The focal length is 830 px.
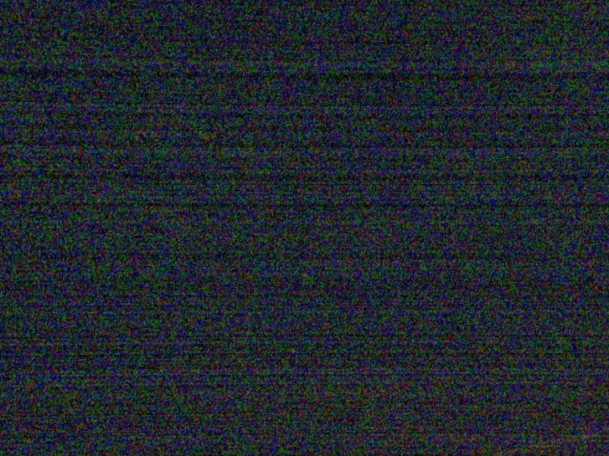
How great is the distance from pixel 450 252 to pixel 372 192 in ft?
4.95

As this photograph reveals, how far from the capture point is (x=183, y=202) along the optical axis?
1029cm

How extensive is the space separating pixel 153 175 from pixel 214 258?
1.85 m

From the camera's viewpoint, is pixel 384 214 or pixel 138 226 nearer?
pixel 138 226

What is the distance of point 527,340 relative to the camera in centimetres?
1101

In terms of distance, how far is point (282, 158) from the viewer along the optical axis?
38.4 ft

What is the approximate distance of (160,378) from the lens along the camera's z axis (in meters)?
7.36

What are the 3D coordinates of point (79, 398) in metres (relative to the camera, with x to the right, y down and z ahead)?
(-1.74, 1.29, 6.79)

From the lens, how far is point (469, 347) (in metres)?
11.3

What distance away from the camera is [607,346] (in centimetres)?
959

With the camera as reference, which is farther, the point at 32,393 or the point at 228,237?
the point at 228,237

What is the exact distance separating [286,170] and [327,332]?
3235 millimetres

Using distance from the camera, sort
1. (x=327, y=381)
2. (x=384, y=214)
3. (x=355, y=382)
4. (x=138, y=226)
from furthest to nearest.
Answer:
1. (x=384, y=214)
2. (x=138, y=226)
3. (x=327, y=381)
4. (x=355, y=382)

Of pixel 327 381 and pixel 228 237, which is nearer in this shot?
pixel 327 381

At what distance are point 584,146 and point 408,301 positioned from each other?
4.55 m

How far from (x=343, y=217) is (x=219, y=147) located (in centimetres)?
198

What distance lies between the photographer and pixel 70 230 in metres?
8.87

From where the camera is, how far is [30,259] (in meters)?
9.05

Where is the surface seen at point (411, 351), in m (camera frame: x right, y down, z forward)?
(1.35, 1.49, 10.25)

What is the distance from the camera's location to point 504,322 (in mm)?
11774

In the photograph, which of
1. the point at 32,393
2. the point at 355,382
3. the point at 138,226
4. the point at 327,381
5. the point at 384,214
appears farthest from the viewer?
the point at 384,214

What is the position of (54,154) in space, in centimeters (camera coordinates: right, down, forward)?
(-257, -73, 922)

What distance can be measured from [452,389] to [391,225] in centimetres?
361
